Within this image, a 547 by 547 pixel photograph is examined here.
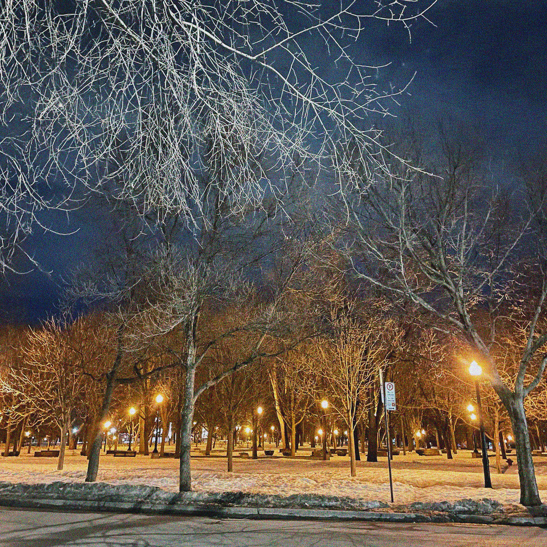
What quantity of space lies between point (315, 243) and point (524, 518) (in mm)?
9244

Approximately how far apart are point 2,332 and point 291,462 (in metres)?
26.2

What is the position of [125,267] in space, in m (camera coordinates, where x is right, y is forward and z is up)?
(-5.30, 16.42, 0.22)

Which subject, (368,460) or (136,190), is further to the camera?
(368,460)

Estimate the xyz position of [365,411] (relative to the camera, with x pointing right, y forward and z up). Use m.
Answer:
(4.50, 22.39, -6.72)

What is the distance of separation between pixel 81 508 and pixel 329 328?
29.3ft

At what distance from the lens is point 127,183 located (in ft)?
16.5

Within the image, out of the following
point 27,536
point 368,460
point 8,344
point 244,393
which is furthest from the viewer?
point 8,344

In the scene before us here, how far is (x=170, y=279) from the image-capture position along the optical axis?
1394 centimetres

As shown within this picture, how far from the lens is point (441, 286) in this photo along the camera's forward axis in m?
14.0

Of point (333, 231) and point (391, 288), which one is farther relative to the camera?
point (333, 231)

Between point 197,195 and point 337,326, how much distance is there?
43.3 feet

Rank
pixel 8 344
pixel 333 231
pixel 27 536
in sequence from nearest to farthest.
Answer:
pixel 27 536
pixel 333 231
pixel 8 344

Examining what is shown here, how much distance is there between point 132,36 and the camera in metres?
3.63

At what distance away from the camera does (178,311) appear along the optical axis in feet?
42.9

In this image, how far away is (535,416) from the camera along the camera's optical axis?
21297 millimetres

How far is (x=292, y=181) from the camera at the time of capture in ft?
48.5

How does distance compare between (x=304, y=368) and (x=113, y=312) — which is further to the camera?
(x=304, y=368)

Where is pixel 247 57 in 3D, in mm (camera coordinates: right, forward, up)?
(-202, 3605, 1698)

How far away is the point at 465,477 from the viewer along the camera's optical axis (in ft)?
57.4

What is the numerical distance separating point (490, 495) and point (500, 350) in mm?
14293

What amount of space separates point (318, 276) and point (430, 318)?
23.0 feet

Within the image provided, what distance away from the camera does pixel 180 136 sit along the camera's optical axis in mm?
4348
